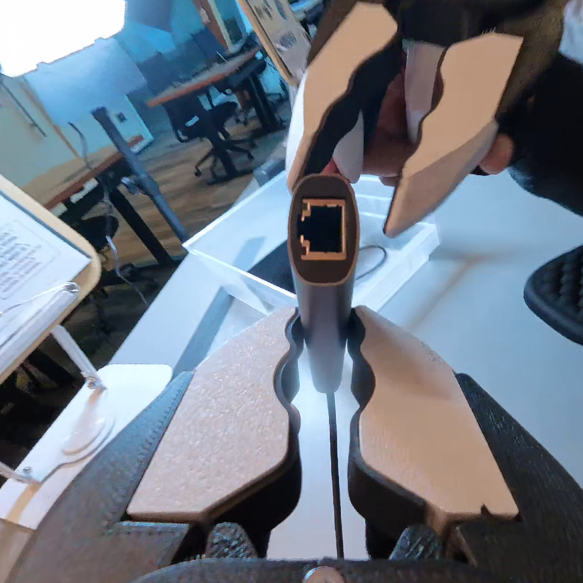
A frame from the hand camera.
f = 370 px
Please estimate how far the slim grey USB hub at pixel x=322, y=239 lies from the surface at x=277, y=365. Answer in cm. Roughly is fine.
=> 3
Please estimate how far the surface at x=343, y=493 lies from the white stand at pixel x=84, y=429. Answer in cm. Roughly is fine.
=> 37
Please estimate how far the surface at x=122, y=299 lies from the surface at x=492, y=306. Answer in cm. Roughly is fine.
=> 249
